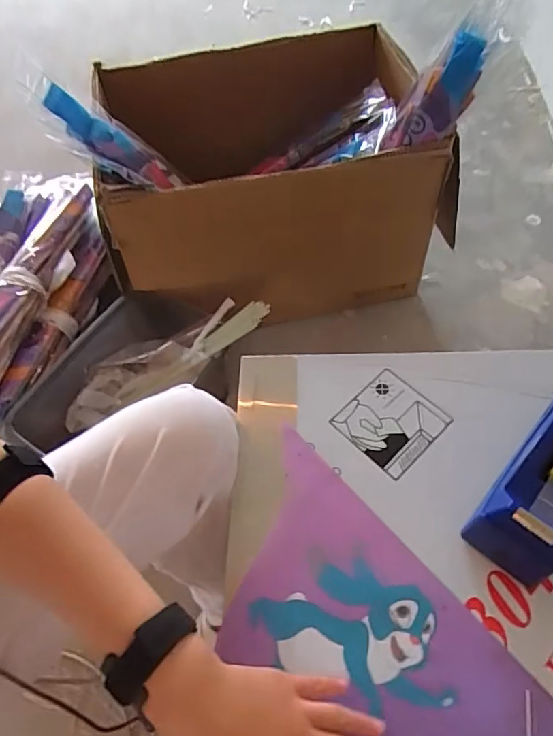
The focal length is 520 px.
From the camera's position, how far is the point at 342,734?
0.37 m

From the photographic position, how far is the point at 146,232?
3.048ft

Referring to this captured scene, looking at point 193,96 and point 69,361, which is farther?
point 193,96

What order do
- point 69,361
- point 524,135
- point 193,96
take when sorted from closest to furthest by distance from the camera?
1. point 69,361
2. point 193,96
3. point 524,135

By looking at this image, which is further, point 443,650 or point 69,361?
point 69,361

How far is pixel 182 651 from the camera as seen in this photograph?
1.071 ft

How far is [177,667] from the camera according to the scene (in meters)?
0.32

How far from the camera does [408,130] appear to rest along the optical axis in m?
0.85

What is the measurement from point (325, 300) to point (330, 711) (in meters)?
0.85

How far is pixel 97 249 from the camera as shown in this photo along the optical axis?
3.858 feet

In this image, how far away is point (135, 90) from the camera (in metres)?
1.12

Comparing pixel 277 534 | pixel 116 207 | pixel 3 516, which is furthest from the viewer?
pixel 116 207

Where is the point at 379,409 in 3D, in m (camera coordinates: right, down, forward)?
(0.109, 0.044, 0.551)

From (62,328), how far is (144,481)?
28.98 inches

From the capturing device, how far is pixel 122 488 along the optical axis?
17.26 inches

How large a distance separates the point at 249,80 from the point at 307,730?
118.7 centimetres

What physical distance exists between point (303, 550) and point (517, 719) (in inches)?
8.09

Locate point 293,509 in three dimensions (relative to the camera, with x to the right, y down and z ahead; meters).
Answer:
(0.016, 0.135, 0.499)

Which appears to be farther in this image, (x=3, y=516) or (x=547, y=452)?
(x=547, y=452)

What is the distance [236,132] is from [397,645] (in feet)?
3.66

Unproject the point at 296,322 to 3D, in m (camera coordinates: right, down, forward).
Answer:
(0.046, -0.104, 1.192)

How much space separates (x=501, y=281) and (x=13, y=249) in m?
1.11

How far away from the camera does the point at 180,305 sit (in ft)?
3.49
